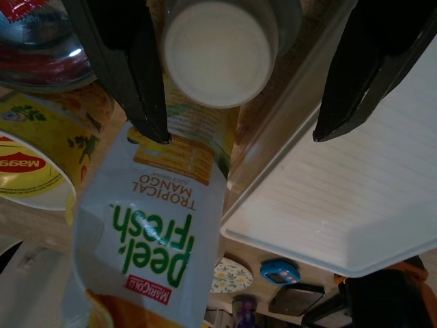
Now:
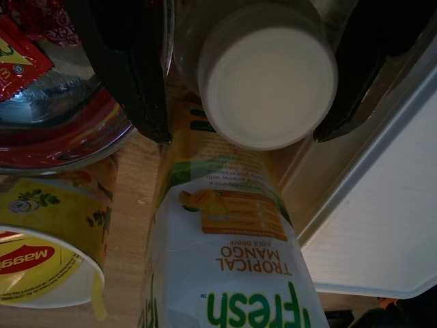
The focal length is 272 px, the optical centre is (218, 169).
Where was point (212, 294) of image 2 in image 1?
[118, 206]
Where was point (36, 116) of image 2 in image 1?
[27, 38]
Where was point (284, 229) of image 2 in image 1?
[211, 176]
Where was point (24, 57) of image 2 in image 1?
out of view
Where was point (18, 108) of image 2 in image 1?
[15, 29]
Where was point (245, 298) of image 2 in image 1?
[145, 215]
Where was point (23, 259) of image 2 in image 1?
[18, 163]
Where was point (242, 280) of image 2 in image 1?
[148, 202]
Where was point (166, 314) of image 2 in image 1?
[78, 211]
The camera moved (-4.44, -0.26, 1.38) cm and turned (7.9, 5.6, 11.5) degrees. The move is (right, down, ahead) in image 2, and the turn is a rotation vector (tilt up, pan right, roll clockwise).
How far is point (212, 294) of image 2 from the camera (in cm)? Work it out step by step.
Same point in image 1: (118, 206)
Lens distortion: small
Without the rotation = (118, 206) rotated by (-7.9, -5.6, -11.5) degrees = (97, 271)
Shift in x = 97 - 212 = -115 px
Pixels from centre = 97 - 218 = -121 px
Depth = (focal length × move right - pixels from centre × move ahead) / shift = (272 × (-4.44) - (-121) × 1.38) / (-115) = (-1207.68 - (-166.98)) / (-115) = -1040.7 / (-115) = 9.0 cm
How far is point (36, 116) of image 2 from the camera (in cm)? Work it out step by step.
Same point in image 1: (27, 38)
Lens distortion: small
Without the rotation = (27, 38) rotated by (-7.9, -5.6, -11.5) degrees = (-25, 117)
Shift in x = -25 - 36 = -61 px
Pixels from centre = -25 - 218 = -243 px
Depth = (focal length × move right - pixels from centre × move ahead) / shift = (272 × (-4.44) - (-243) × 1.38) / (-61) = (-1207.68 - (-335.34)) / (-61) = -872.34 / (-61) = 14.3 cm
